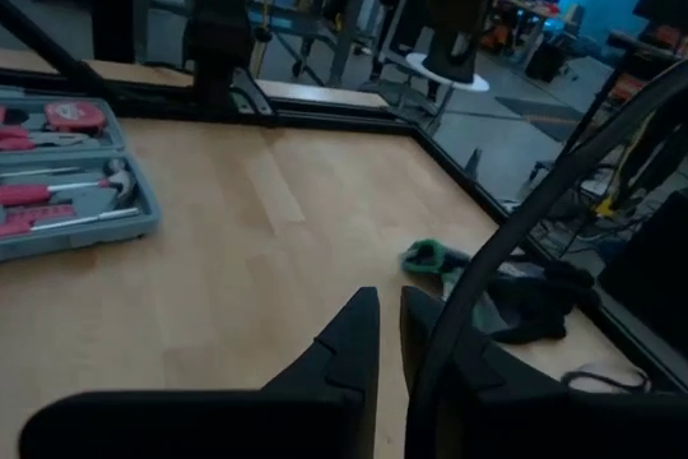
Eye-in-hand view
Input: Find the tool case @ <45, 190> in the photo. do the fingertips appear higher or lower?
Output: Lower
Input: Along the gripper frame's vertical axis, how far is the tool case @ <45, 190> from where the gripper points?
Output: 0.043 meters down
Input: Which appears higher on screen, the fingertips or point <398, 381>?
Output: The fingertips
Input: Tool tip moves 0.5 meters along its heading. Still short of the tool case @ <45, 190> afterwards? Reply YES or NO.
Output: NO
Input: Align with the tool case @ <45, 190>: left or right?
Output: Left
